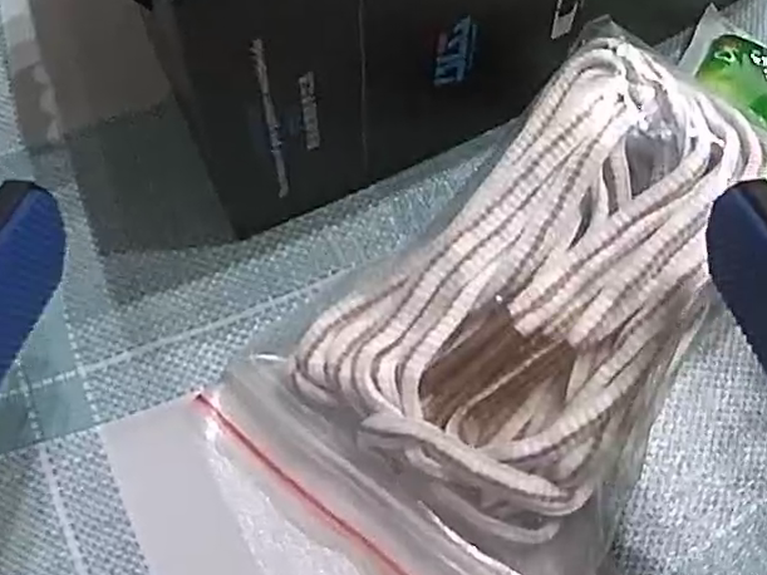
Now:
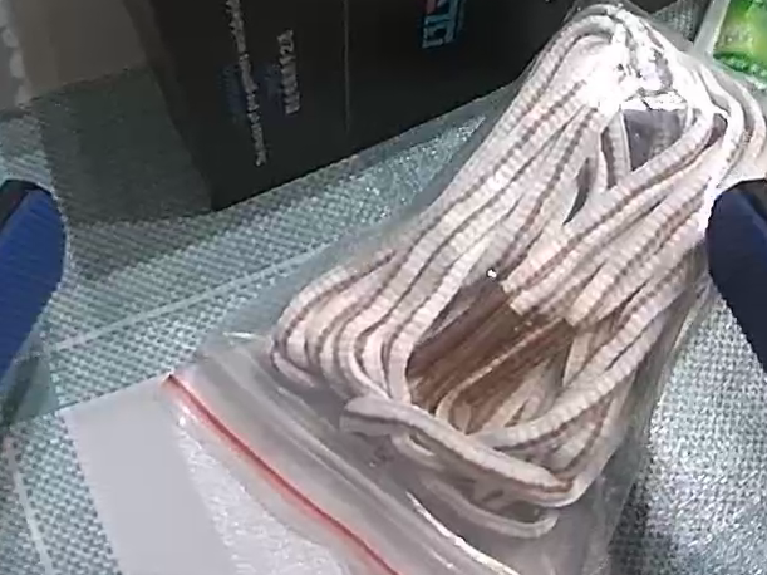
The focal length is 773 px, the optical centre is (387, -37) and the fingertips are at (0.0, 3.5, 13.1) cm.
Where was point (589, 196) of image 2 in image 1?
[591, 223]
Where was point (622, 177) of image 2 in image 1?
[622, 205]
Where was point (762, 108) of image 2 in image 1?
[758, 136]
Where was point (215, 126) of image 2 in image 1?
[239, 160]
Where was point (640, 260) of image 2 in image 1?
[638, 284]
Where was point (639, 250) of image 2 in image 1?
[637, 274]
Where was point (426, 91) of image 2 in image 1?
[437, 125]
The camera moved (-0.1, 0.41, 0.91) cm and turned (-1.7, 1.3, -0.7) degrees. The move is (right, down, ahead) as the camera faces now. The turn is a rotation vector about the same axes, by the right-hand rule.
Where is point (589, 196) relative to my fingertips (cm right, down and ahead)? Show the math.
Match in image 1: (591, 223)
Lens distortion: too large to triangulate
Depth: about 12.5 cm
Right of the camera: about 3.5 cm
Down from the camera: about 4.0 cm
From the fingertips = (right, down, depth) - fingertips = (3.5, 4.0, 12.5) - (0.0, 3.5, 13.1) = (3.5, 0.5, -0.6) cm
If I closed now, would that point be between the fingertips? maybe
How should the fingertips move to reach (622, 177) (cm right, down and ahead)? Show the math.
Match in image 1: (622, 205)
Lens distortion: too large to triangulate
Depth: about 12.6 cm
Right of the camera: about 4.1 cm
Down from the camera: about 3.7 cm
From the fingertips = (right, down, depth) - fingertips = (4.1, 3.7, 12.6) - (0.0, 3.5, 13.1) = (4.1, 0.2, -0.5) cm
If I closed now, would that point be between the fingertips? maybe
